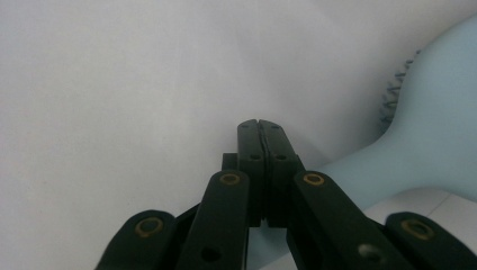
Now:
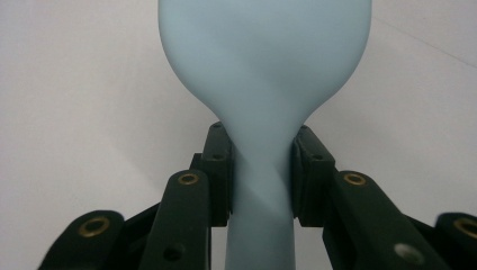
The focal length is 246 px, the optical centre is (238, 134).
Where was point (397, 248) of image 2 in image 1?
on the gripper
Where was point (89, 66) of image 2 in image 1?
[114, 89]
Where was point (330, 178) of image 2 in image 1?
on the gripper
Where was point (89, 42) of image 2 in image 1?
[113, 41]
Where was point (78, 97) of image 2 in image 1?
[98, 142]
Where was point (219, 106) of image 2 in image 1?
moved
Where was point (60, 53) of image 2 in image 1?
[67, 55]
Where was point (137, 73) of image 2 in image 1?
[192, 116]
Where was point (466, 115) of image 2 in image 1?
out of view
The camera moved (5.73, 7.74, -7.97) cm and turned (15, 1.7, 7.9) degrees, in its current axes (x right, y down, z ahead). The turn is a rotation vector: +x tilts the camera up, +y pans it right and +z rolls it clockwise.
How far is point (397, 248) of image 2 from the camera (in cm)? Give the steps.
Same point in image 1: it moves with the camera, so can't triangulate
Estimated depth ≈ 4.5 cm
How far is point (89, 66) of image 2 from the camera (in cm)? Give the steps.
Same point in image 1: (114, 89)
Lens distortion: small
With the camera's turn undone = (114, 89) rotated by (-15, -1.7, -7.9) degrees = (105, 172)
Disparity in y = 172 - 66 = 106 px
Pixels from centre = 172 - 134 = 38 px
Depth = (focal length · move down - pixels from centre · move ahead) / disparity = (246 · 7.74 - 38 · (-7.97)) / 106 = (1904.04 - (-302.86)) / 106 = 2206.9 / 106 = 20.8 cm
